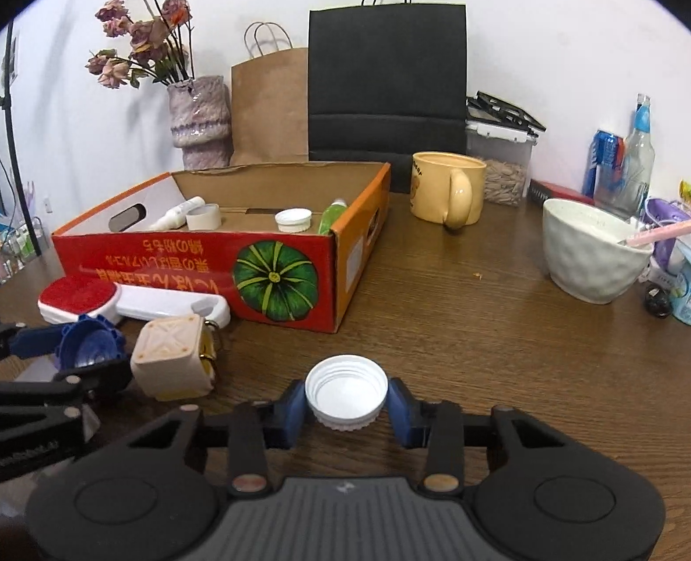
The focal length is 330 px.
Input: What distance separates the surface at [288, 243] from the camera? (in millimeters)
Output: 183 mm
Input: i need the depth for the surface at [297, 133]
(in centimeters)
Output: 55.1 cm
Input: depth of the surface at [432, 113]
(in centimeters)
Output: 43.2 cm
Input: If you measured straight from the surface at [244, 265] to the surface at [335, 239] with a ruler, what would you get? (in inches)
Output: 2.4 in
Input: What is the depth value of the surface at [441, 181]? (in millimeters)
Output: 358 mm
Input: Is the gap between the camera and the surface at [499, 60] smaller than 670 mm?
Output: yes
